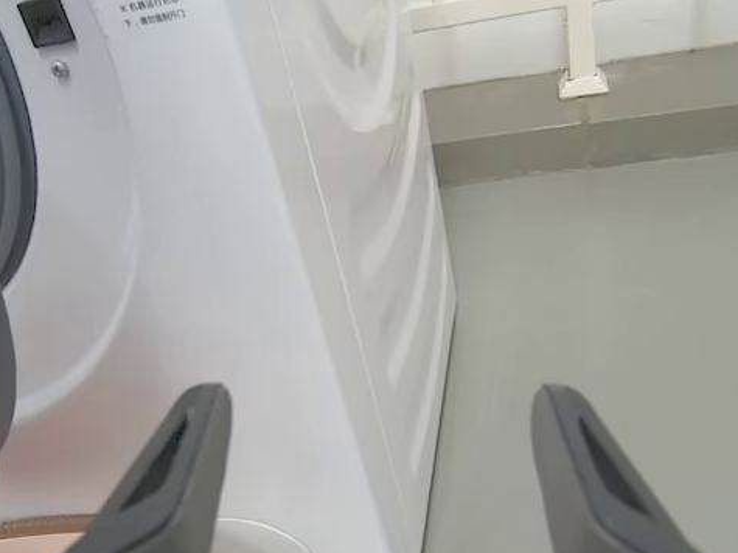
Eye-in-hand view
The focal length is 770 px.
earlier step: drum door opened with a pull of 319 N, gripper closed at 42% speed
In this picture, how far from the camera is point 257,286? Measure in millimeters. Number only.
400
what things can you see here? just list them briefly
washing machine, grey floor, wall, off-white rail, gripper fingers
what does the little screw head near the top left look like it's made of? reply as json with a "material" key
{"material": "metal"}
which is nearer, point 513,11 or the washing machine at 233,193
washing machine at 233,193
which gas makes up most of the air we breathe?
nitrogen
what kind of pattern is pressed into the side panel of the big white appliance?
curved, wavy ridges
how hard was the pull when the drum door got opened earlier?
the door was opened with a pull of 319 N.
